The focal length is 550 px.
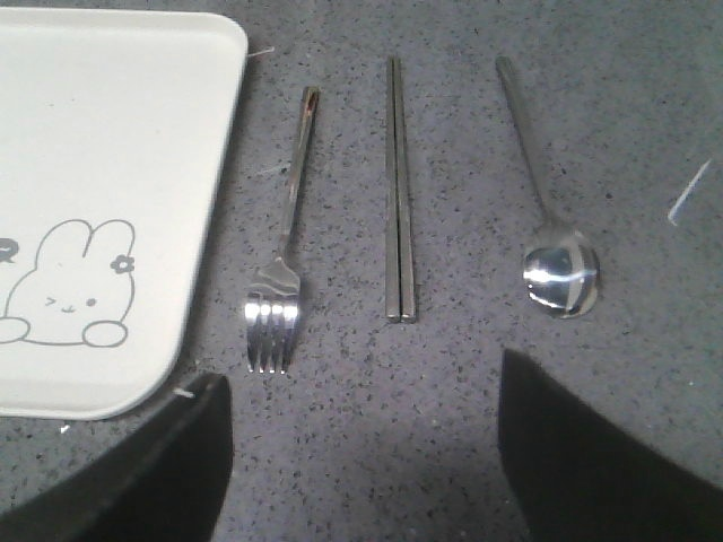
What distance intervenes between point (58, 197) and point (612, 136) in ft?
1.02

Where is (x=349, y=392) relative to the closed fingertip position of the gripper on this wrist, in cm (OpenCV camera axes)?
(-0.7, 2.8, 13.0)

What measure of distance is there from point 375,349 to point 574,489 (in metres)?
0.17

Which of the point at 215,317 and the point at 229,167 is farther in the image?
the point at 229,167

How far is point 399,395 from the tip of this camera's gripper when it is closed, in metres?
0.13

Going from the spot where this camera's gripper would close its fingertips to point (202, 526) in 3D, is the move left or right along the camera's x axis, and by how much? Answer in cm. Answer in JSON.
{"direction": "left", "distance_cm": 3.0}

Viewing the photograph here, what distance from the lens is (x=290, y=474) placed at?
22.8 cm

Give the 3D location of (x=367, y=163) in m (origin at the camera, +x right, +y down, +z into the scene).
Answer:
(0.005, -0.054, 0.317)

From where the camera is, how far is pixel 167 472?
8.3 centimetres

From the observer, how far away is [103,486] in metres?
0.07

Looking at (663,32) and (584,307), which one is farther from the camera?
(663,32)

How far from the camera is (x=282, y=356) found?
255mm

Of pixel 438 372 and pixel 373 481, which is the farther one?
pixel 438 372

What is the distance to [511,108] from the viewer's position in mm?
337

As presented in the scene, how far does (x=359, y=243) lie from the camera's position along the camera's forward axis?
0.944 ft

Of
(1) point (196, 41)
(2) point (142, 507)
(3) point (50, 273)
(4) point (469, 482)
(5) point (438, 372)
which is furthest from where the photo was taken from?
(1) point (196, 41)

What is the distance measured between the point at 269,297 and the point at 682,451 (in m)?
0.19

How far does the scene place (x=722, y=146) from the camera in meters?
0.32

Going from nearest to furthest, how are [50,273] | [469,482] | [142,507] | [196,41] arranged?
1. [142,507]
2. [469,482]
3. [50,273]
4. [196,41]

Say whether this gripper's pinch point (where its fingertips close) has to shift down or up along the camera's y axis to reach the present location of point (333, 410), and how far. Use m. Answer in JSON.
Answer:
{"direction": "down", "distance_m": 0.034}

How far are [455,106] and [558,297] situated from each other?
13.7 centimetres

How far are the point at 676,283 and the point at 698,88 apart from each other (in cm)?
14.9

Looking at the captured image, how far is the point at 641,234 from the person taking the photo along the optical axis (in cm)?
28.9

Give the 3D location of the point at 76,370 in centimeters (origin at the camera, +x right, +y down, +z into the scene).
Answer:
(-12.6, 5.1, 25.1)

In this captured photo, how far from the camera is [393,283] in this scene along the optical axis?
0.27 meters

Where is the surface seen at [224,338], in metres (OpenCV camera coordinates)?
(-0.063, 0.038, 0.260)

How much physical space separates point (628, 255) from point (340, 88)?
0.19 metres
